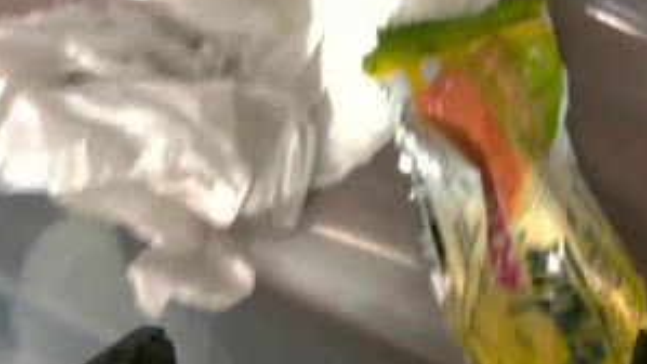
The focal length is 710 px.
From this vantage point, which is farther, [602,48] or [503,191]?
[602,48]

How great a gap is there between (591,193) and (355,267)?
0.073 m

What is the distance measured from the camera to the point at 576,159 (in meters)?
0.198

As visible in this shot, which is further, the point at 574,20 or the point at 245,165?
the point at 574,20

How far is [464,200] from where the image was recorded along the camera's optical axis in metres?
0.176

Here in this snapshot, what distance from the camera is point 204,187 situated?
166 mm

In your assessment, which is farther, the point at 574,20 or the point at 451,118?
the point at 574,20

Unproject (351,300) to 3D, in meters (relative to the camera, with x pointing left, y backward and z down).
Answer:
(-0.009, -0.216, 0.035)

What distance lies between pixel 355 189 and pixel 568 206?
2.50 inches

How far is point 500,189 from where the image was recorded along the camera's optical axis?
0.173 m

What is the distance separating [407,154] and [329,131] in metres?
0.023

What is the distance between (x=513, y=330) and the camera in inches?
6.78

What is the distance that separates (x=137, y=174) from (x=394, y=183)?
0.075 m

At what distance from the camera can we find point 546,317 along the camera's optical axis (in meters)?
0.170

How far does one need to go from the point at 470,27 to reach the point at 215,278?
3.58 inches

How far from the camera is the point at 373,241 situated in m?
0.211

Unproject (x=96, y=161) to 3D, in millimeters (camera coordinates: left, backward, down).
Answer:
(49, -161, -5)

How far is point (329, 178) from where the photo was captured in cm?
20.1

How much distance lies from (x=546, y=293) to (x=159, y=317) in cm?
11.8

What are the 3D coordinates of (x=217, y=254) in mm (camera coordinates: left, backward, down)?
(26, -186, 18)

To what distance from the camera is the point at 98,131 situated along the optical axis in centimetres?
16.1
